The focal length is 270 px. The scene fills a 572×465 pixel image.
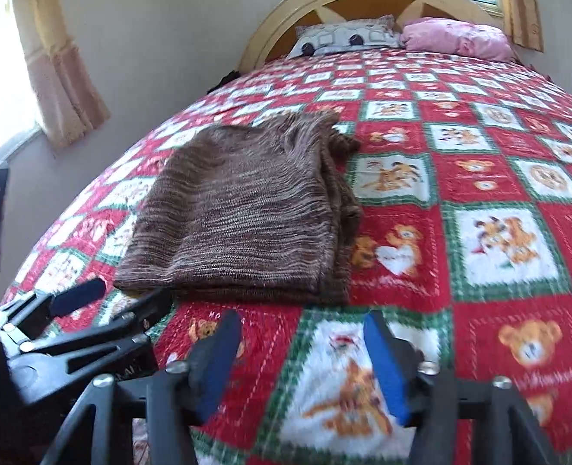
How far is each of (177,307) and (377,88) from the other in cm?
53.4

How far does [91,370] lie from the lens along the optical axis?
2.91 inches

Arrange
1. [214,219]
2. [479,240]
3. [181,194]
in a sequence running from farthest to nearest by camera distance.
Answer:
[181,194], [214,219], [479,240]

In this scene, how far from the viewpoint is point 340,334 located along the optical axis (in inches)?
5.41

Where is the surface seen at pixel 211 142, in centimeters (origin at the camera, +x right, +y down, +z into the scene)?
(-9.9, -11.8, 32.7)

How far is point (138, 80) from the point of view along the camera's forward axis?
53.62 inches

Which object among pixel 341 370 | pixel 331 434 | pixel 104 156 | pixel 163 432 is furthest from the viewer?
pixel 104 156

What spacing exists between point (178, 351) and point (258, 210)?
122 mm

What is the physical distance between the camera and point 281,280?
6.16 inches

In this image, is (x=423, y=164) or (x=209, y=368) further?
(x=423, y=164)

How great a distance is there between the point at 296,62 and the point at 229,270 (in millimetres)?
1313

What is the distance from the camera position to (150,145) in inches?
23.21

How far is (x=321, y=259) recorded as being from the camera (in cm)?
16.0

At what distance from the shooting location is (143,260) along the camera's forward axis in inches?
8.07

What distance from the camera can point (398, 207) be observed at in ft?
0.664

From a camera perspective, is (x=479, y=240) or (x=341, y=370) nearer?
(x=341, y=370)

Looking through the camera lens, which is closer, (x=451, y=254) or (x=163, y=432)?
(x=163, y=432)

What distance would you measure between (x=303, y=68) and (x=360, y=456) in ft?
3.768

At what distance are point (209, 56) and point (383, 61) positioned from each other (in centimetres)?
152.0

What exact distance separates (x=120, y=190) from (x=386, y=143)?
449 mm

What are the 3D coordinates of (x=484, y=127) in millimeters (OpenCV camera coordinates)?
(279, -155, 278)

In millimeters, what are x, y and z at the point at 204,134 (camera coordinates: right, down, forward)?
(-114, -136, 340)

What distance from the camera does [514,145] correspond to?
229mm
